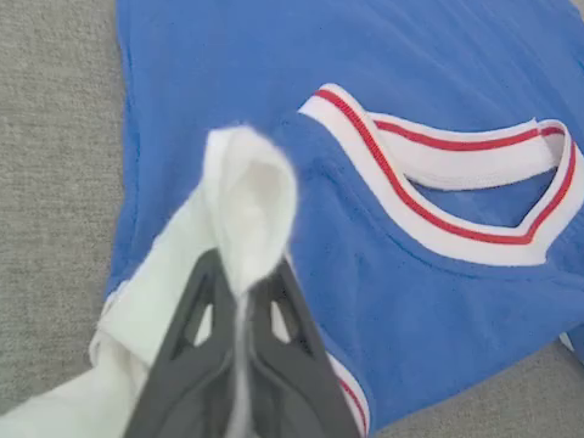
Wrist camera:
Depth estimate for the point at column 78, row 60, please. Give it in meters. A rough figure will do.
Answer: 0.20
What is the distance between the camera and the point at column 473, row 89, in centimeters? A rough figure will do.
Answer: 31
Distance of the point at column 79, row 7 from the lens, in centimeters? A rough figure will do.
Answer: 21
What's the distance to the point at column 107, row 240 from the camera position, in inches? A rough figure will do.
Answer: 7
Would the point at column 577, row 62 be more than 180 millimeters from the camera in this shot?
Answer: yes
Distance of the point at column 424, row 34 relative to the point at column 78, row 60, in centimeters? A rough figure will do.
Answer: 18
